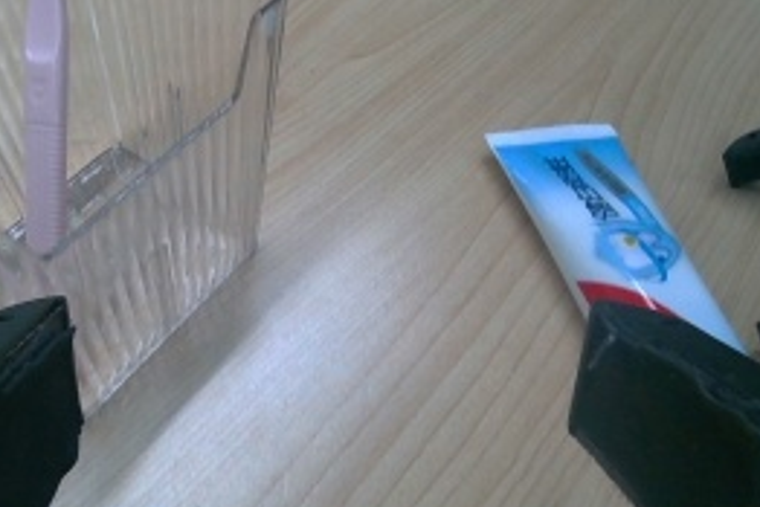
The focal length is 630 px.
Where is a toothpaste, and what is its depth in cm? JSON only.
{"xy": [610, 236], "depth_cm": 22.2}
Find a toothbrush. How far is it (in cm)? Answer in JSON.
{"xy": [44, 53], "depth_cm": 17.2}
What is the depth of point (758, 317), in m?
0.241
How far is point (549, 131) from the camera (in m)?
0.265
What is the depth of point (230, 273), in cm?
23.5
